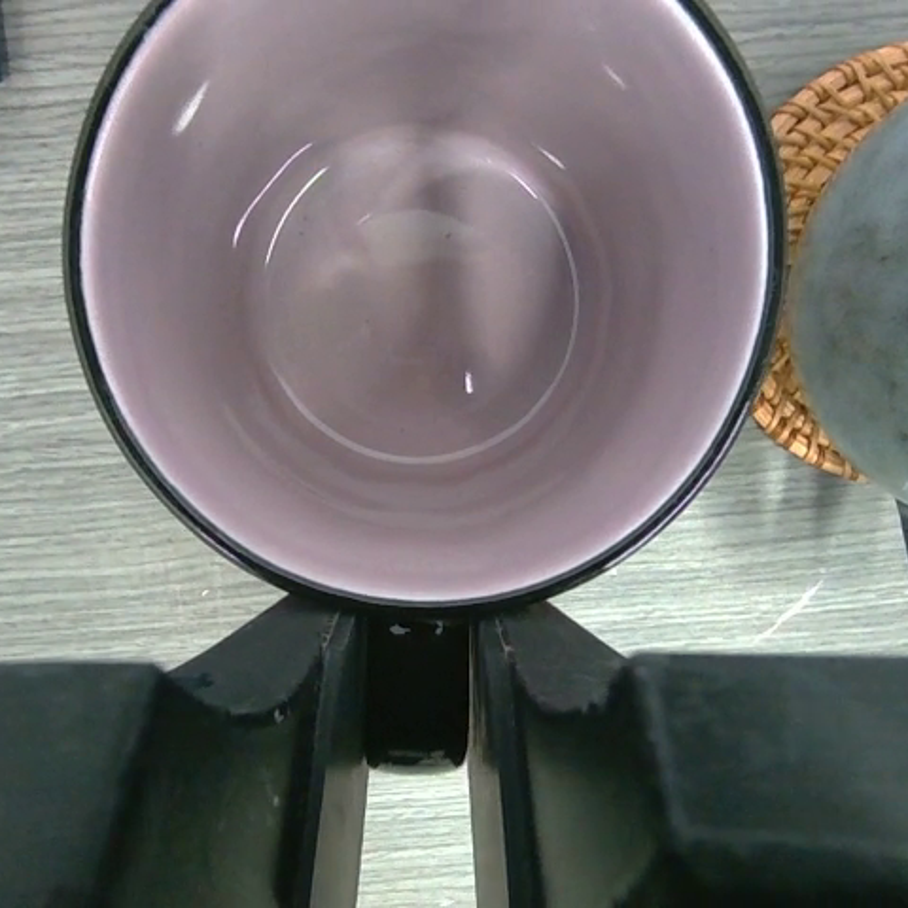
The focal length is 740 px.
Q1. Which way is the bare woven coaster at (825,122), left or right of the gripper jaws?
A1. I'd say right.

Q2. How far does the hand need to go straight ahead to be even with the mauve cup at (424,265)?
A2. 4.2 cm along the approach axis.

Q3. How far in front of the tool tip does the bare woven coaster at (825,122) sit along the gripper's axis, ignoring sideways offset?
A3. Roughly 9.0 cm.

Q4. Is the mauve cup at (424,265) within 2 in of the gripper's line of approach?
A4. yes

